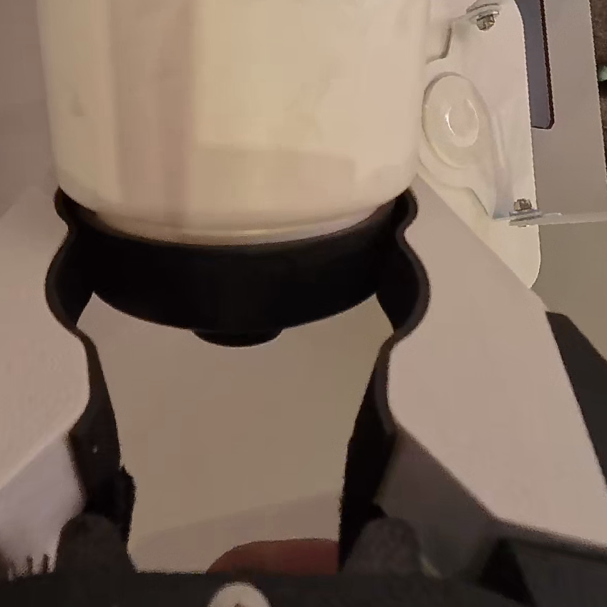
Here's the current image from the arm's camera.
Please determine how far apart the spot at (537, 386) and the spot at (439, 291) are. [cm]

2.1 centimetres

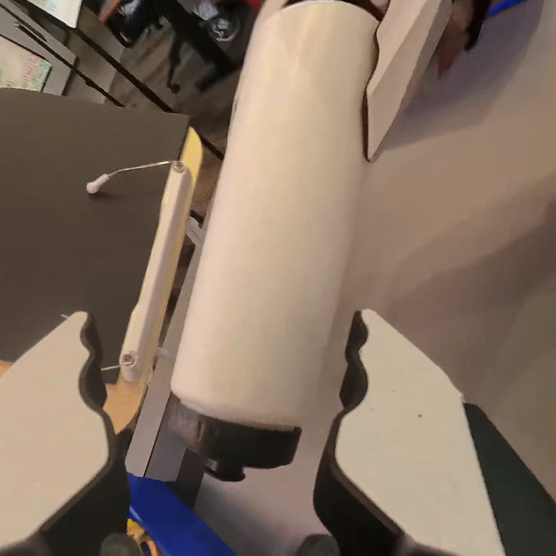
Please determine how far apart the spot at (327, 36) and the spot at (315, 384) are. [cm]

15.0 centimetres

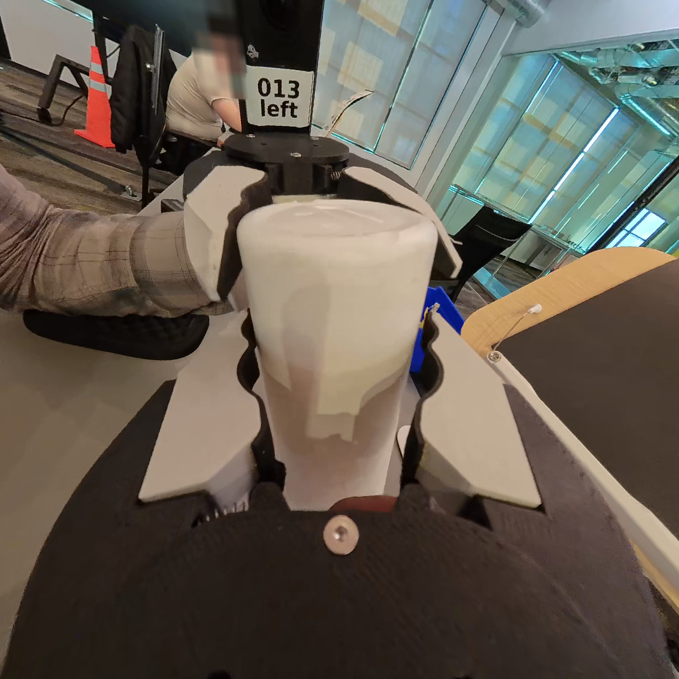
Please determine how far apart the spot at (245, 366) and the spot at (445, 387) are. [cm]

6.5 centimetres

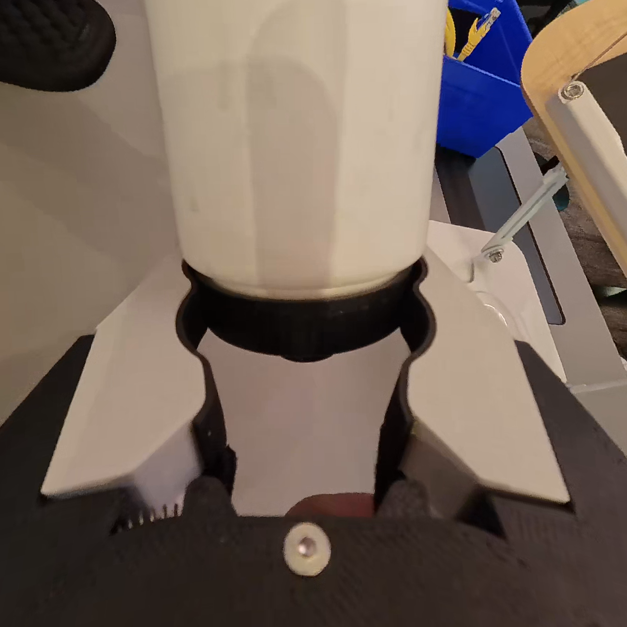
Please determine how far apart the spot at (309, 44) and the spot at (272, 106) are. [cm]

1.3 centimetres

